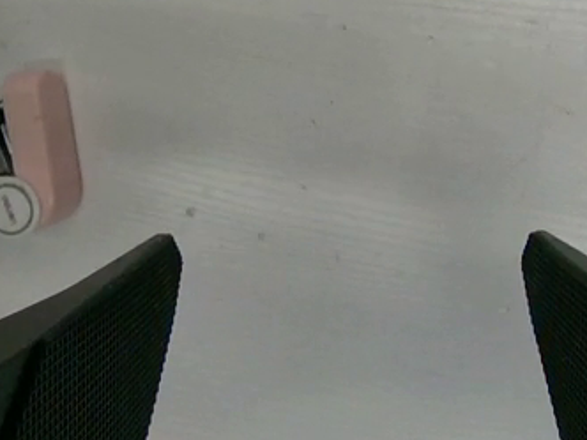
Check: the spot at (101, 175) nearer than 50 centimeters to camera?
Options: Yes | No
Yes
Can you tell how far the sharpener at (25, 161) is from the camera?
Options: 46.8 centimeters | 28.3 centimeters
28.3 centimeters
how far away is the sharpener at (25, 161) from the spot at (540, 318)
Options: 40.9 centimeters | 21.8 centimeters | 76.8 centimeters
21.8 centimeters
Guess how far the spot at (365, 165) is from the lens.
Options: 27.4 centimeters | 57.6 centimeters
27.4 centimeters
Let me know whether the spot at (76, 151) is farther from the camera than 70 centimeters.
Options: No | Yes
No
Tell me how much more distant the spot at (142, 174) is than the spot at (540, 318).
Options: 38.3 centimeters | 16.2 centimeters | 59.1 centimeters | 24.9 centimeters
16.2 centimeters
Distance of the spot at (306, 144) from the lens?
Options: 58.3 centimeters | 13.2 centimeters | 27.7 centimeters | 6.3 centimeters
27.7 centimeters
